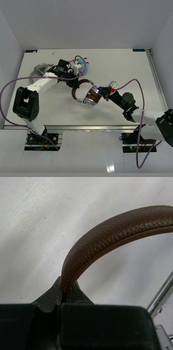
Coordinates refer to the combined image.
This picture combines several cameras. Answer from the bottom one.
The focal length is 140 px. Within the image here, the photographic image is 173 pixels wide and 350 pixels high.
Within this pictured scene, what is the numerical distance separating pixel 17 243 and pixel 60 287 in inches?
5.31

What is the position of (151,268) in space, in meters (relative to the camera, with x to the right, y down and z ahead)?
(0.143, 0.012, 0.324)

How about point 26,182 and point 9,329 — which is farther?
point 26,182

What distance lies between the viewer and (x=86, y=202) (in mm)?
237

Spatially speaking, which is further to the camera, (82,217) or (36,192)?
(82,217)

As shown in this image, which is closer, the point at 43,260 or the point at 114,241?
the point at 114,241

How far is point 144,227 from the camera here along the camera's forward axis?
3.21 inches

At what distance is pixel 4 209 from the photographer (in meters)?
0.189

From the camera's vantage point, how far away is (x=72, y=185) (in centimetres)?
22.3

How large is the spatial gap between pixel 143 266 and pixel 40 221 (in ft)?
0.743

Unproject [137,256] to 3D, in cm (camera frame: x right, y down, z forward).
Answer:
(10.4, -1.4, 30.2)

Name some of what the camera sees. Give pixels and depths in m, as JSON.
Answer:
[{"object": "dark brown stitched headband", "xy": [119, 231], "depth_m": 0.084}]

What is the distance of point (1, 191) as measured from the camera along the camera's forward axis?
0.184 m

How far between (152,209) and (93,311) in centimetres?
8.3

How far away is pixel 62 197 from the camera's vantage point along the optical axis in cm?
22.0

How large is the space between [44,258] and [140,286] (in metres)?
0.215

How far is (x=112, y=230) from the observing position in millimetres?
86

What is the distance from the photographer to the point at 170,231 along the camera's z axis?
84 millimetres
